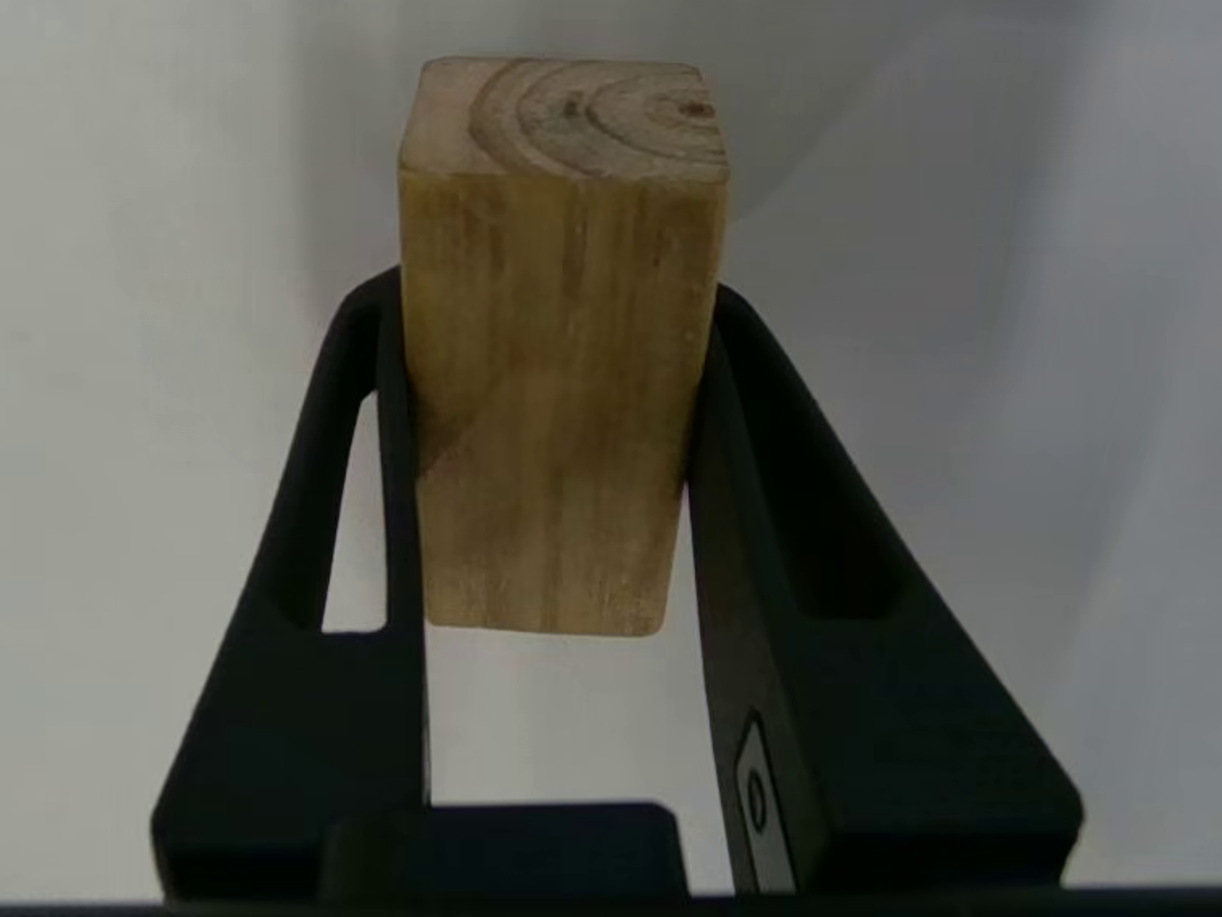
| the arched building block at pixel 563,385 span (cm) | 6.5 |
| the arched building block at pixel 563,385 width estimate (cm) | 2.9 |
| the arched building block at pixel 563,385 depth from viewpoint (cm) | 10.3 |
